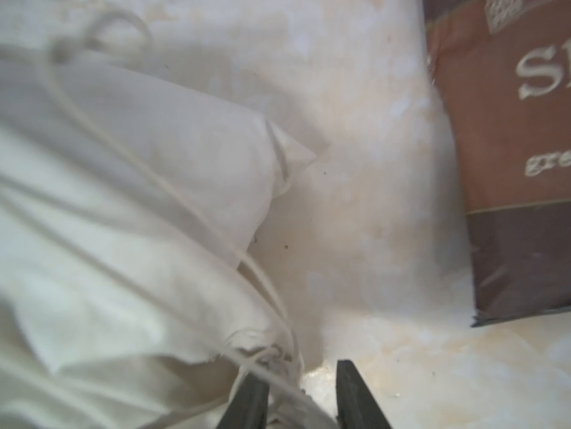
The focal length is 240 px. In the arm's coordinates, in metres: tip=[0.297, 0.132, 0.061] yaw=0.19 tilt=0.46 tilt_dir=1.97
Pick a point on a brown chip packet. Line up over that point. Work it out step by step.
Brown chip packet: at (539, 67)
Where the gripper would land: (311, 318)
Error right in the image: about 0.094 m
Error up in the image: about 0.112 m
Image right, in the arm's axes = (cos(yaw), sin(yaw)) = (cos(0.19), sin(0.19)) = (0.982, 0.189)
Image up, in the arm's axes = (-sin(yaw), cos(yaw)) = (-0.189, 0.982)
Move = error right * image right + error up * image up = 0.094 * (0.982, 0.189) + 0.112 * (-0.189, 0.982) = (0.071, 0.128) m
New position = tip + move = (0.297, 0.132) + (0.071, 0.128) = (0.368, 0.260) m
Length of the move = sqrt(0.071^2 + 0.128^2) = 0.146 m
Already lined up (within 0.02 m)? 0.146 >= 0.02, so no
